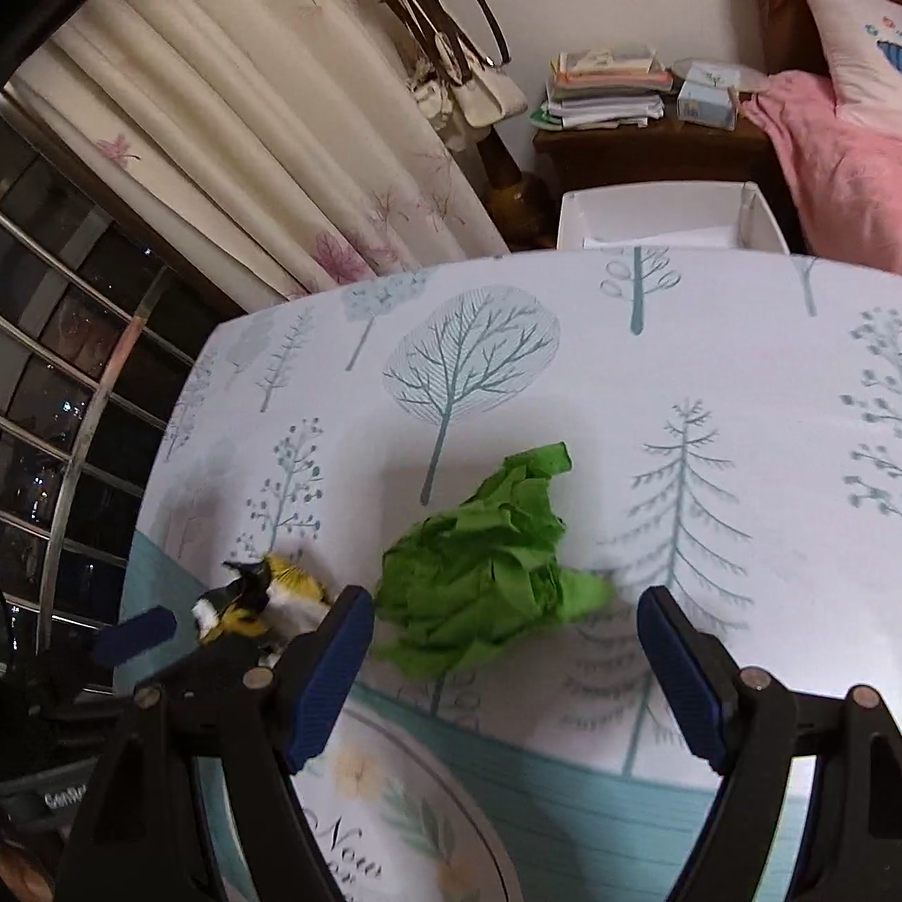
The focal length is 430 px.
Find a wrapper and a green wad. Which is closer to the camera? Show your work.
Wrapper: pixel (261, 597), depth ≈ 14.9 cm
Green wad: pixel (483, 576), depth ≈ 12.1 cm
Depths: 12.1 < 14.9
Closer: green wad
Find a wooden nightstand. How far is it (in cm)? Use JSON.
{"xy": [643, 139], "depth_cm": 53.3}
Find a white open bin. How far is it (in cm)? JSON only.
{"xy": [671, 216], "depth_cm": 56.6}
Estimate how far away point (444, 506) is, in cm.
18.2
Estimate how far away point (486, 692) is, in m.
0.15
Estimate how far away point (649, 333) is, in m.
0.18
